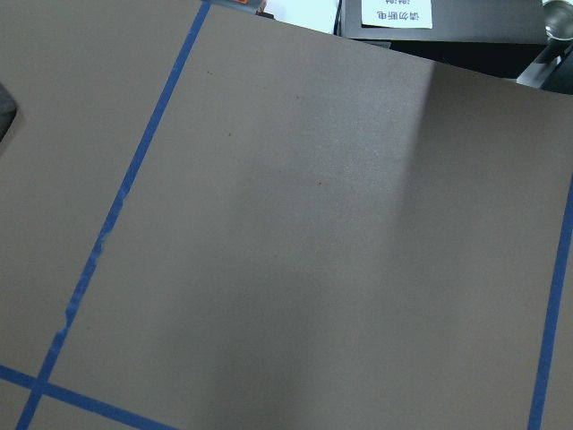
Along the viewing direction, how far away is point [31, 38]?
Options: 79.1 centimeters | 43.6 centimeters | 24.0 centimeters
43.6 centimeters
Tell me how far it is between point [277, 167] and point [397, 319].
Options: 17.6 centimeters | 34.3 centimeters
17.6 centimeters
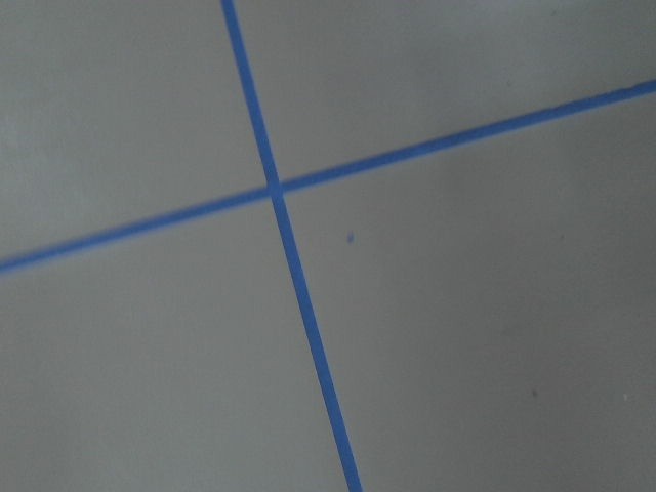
Along the viewing direction, how far away is point [30, 343]?
Options: 37.6 centimeters | 66.9 centimeters | 11.9 centimeters | 21.1 centimeters
37.6 centimeters
Tell me how far it is between point [161, 446] and point [551, 356].
Options: 21.8 centimeters | 63.3 centimeters | 31.1 centimeters | 44.4 centimeters
31.1 centimeters
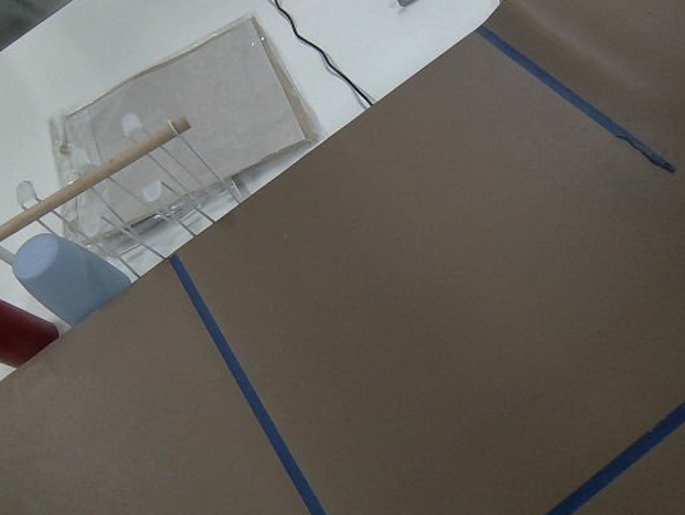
Along the viewing direction, how far away is point [604, 487]?
Options: 41.5 centimeters | 19.3 centimeters
41.5 centimeters
Tell me how far it is between point [604, 487] and point [606, 402].
Options: 10.9 centimeters | 19.7 centimeters | 6.0 centimeters | 35.9 centimeters
6.0 centimeters
